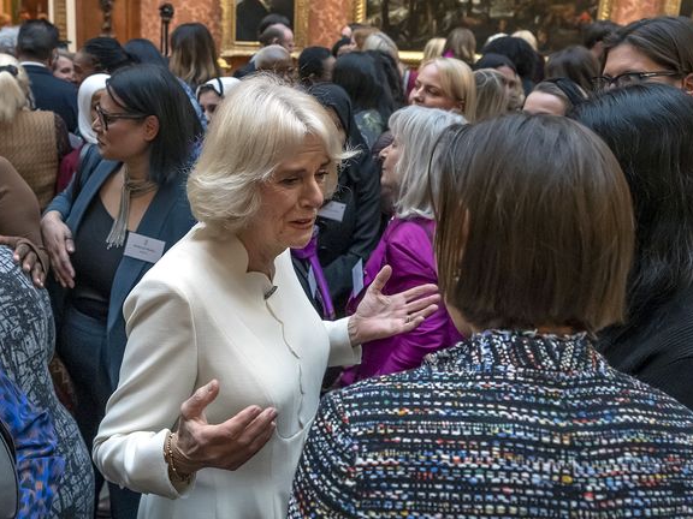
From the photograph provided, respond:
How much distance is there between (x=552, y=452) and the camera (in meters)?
1.00

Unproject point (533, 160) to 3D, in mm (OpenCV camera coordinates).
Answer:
(253, -135, 1102)

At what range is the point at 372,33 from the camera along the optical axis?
305 inches

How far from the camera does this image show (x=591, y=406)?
104 cm

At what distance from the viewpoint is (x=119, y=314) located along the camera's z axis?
2645 millimetres

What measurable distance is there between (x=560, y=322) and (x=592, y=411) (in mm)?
130

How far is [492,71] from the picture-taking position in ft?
16.1

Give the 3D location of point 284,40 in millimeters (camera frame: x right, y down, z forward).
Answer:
(-623, -2205, 8087)

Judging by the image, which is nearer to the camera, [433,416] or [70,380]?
[433,416]

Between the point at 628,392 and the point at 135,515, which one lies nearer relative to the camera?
the point at 628,392

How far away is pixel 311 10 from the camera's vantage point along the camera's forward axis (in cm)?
1347

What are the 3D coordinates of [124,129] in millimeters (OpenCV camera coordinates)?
(-804, -473, 2897)

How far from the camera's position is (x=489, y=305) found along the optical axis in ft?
3.59

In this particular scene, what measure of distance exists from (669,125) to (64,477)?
5.59ft

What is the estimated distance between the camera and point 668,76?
2577 mm

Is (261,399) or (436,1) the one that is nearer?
(261,399)

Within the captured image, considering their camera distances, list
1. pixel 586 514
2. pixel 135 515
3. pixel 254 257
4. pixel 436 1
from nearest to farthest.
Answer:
pixel 586 514, pixel 254 257, pixel 135 515, pixel 436 1

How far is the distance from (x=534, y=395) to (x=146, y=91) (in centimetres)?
229

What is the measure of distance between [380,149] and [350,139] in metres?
0.18

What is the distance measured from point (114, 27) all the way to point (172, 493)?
1272cm

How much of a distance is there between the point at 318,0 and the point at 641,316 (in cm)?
1268

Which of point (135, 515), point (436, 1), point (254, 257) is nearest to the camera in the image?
point (254, 257)

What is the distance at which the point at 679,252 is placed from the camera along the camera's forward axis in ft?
5.36
